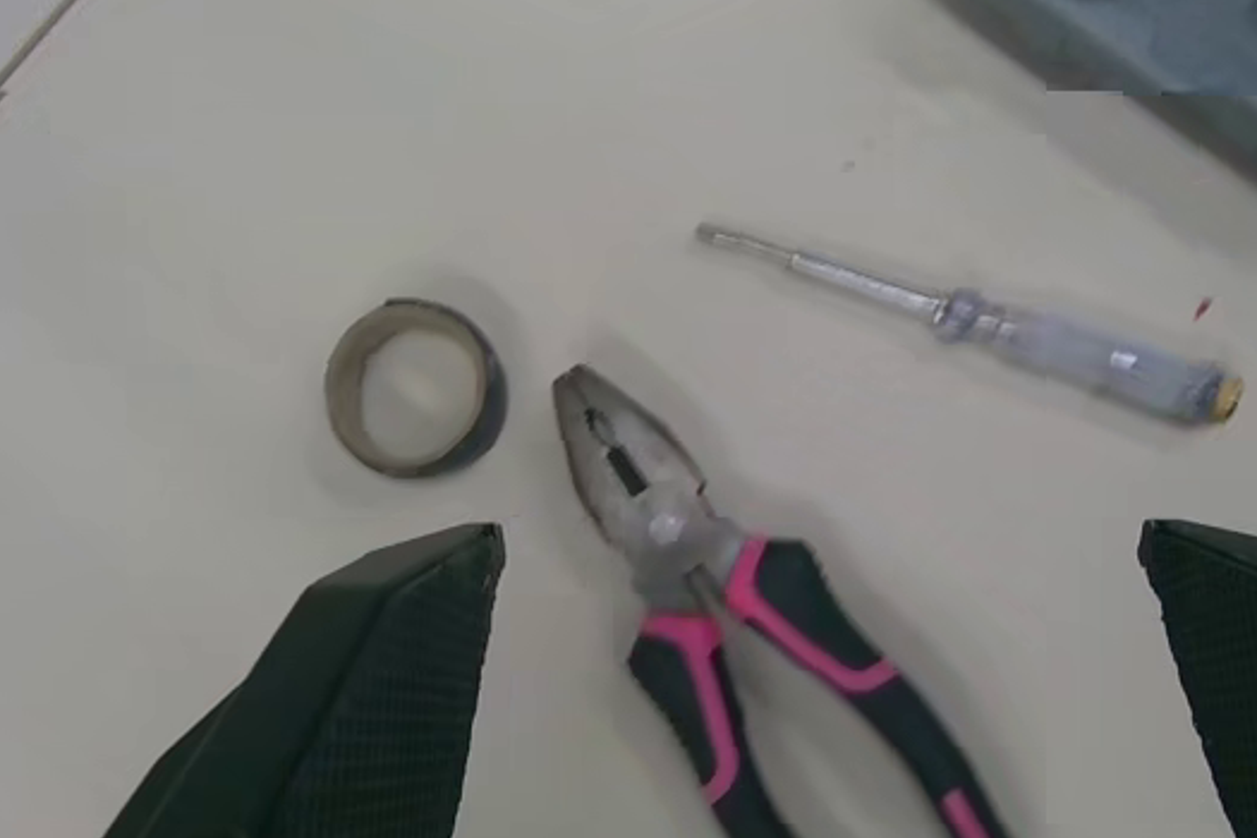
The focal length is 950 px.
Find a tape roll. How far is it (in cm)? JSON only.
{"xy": [401, 317], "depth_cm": 21.8}
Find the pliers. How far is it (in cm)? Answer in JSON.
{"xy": [635, 477], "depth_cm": 20.7}
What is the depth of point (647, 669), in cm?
20.3
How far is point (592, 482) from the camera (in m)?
0.209
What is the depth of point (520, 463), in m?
0.220
